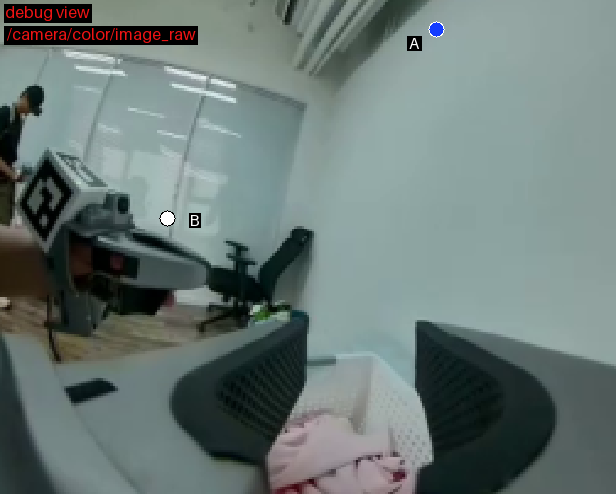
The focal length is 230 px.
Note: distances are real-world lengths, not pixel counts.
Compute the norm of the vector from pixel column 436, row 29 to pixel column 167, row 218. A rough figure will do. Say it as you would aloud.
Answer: two hundred sixty-three centimetres
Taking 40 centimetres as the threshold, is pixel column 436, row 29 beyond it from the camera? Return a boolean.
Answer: true
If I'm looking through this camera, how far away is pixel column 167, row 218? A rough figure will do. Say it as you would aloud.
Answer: two hundred twenty-one centimetres
